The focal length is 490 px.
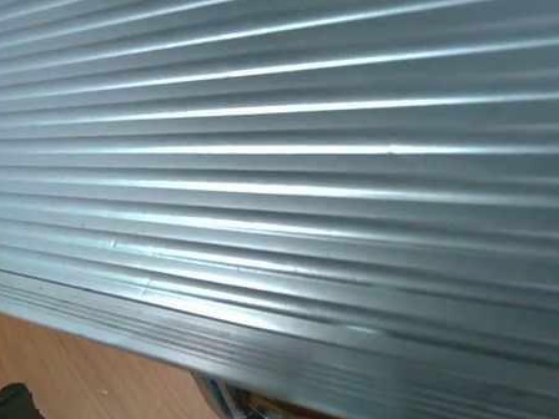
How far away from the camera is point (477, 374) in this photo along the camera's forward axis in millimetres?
56

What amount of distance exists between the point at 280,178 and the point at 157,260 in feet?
0.080

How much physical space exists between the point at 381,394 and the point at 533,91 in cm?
4.0

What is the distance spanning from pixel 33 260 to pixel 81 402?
10.9 centimetres

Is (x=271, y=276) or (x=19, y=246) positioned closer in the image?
(x=271, y=276)

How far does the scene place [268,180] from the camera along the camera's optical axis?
0.069 meters

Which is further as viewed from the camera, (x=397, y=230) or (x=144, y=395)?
(x=144, y=395)

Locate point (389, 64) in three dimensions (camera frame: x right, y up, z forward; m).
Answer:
(0.014, 0.018, 0.062)

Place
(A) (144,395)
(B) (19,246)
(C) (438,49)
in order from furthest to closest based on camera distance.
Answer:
(A) (144,395)
(B) (19,246)
(C) (438,49)

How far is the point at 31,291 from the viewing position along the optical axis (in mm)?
86

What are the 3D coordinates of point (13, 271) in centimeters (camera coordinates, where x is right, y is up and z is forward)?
(-4.9, -1.1, 8.8)

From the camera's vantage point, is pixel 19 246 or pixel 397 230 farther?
pixel 19 246

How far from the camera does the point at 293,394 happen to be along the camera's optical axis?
6.7 centimetres

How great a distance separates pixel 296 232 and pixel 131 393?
121mm

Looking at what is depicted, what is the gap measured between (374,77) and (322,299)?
0.029 m

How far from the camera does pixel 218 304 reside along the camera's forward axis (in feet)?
0.235

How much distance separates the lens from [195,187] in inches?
2.94

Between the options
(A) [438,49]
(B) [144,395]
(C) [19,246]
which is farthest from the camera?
(B) [144,395]

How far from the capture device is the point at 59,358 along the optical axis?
0.587ft

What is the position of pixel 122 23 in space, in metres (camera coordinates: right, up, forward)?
(-0.026, 0.031, 0.081)

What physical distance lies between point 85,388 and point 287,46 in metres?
0.152

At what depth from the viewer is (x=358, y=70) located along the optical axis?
2.51 inches

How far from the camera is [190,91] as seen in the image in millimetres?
76
